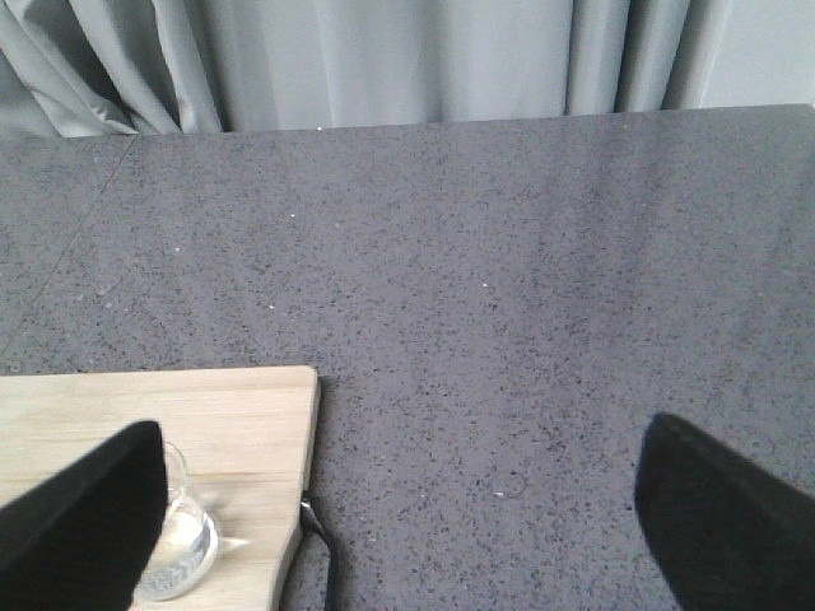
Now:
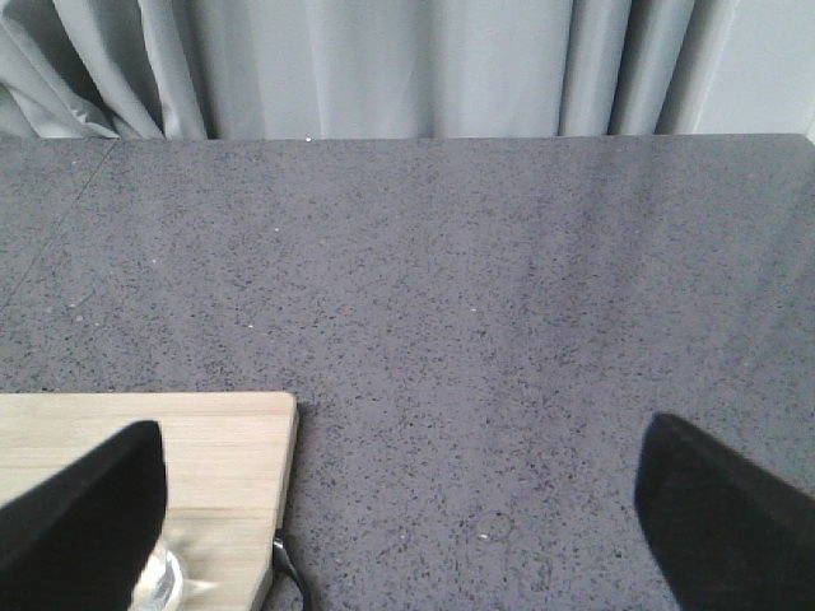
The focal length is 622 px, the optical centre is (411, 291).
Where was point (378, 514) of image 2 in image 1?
[399, 476]
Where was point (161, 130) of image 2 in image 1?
[177, 125]
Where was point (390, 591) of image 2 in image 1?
[411, 545]
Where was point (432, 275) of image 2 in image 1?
[444, 254]
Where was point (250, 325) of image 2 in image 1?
[270, 306]
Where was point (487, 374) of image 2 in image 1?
[499, 345]
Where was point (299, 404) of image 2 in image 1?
[320, 377]
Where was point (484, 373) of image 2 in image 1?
[496, 344]
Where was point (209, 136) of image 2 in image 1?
[224, 129]
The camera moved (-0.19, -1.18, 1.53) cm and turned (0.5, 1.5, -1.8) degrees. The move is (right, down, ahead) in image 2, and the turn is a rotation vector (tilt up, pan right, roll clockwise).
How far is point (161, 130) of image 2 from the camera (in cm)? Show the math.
Same point in image 1: (177, 125)
Lens distortion: small
Corrected for the turn = (177, 125) rotated by (-0.5, -1.5, 1.8) degrees = (164, 122)
Parallax in y = 122 - 130 = -8 px, too small to triangulate
Depth: about 61.8 cm
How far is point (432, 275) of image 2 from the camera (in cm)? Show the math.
Same point in image 1: (444, 254)
Lens distortion: small
Corrected for the turn = (444, 254) rotated by (-0.5, -1.5, 1.8) degrees = (429, 260)
Parallax in y = 260 - 275 = -15 px
Pixels from centre = 260 - 291 = -31 px
Depth = (focal length * move down - pixels from centre * move ahead) / parallax = (622 * (-1.18) - (-31) * 1.53) / (-15) = (-733.96 - (-47.43)) / (-15) = -686.53 / (-15) = 45.8 cm
